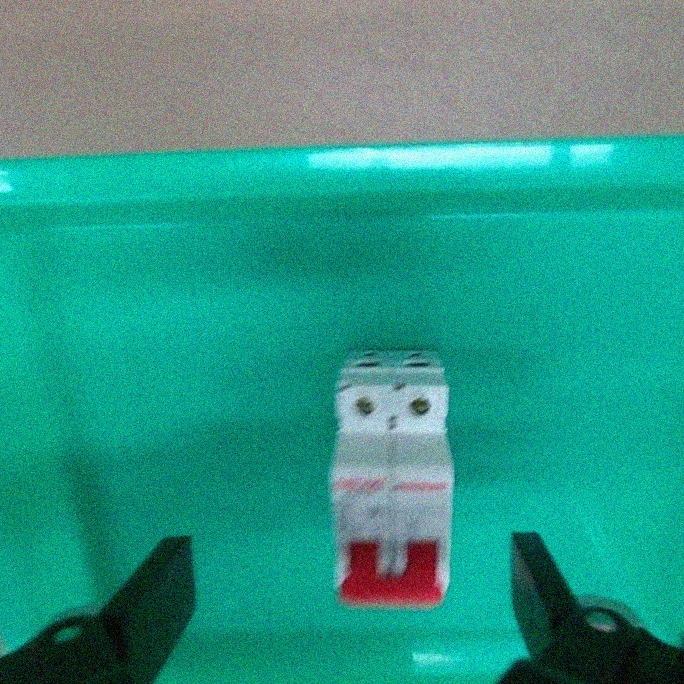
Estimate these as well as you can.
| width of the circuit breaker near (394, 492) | 36 mm. |
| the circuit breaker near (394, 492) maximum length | 88 mm. |
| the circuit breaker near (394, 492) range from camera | 164 mm. |
